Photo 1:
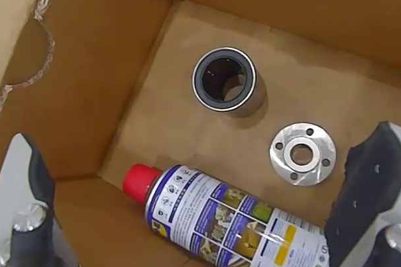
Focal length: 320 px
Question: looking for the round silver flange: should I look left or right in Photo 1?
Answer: right

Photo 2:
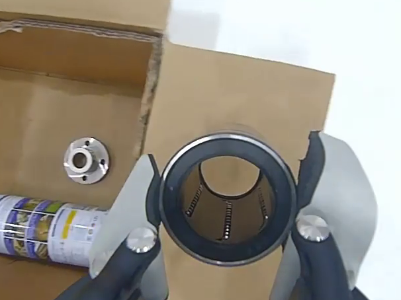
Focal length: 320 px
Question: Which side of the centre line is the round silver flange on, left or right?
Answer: left

